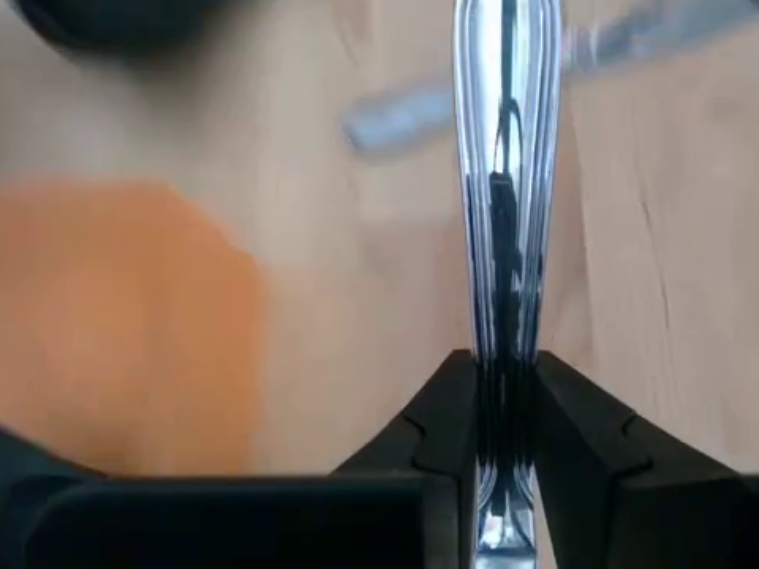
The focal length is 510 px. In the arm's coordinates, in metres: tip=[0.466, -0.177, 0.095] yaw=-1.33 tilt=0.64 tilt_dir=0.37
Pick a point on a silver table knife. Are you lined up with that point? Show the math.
Silver table knife: at (502, 188)
Going straight down, the gripper lands at: (503, 378)
Gap right in the picture ≈ 0.001 m
Gap up in the picture ≈ 0.031 m
Picture right, in the arm's axes = (cos(yaw), sin(yaw)) = (cos(-1.33), sin(-1.33)) = (0.238, -0.971)
Picture up, in the arm's axes = (-sin(yaw), cos(yaw)) = (0.971, 0.238)
Move = gap right × picture right + gap up × picture up = 0.001 × (0.238, -0.971) + 0.031 × (0.971, 0.238) = (0.030, 0.006) m
Target = tip + move = (0.466, -0.177) + (0.030, 0.006) = (0.496, -0.171) m
Distance to move = √(0.030² + 0.006²) = 0.031 m
Lined up (within 0.02 m)? 0.031 ≥ 0.02, so no
